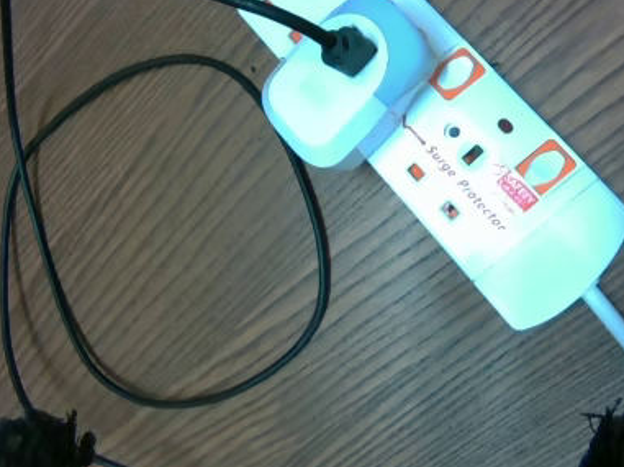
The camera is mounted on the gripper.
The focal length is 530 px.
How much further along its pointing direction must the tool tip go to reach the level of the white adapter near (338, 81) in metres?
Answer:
0.143
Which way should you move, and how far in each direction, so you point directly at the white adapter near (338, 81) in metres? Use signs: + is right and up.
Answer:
0.001, 0.044
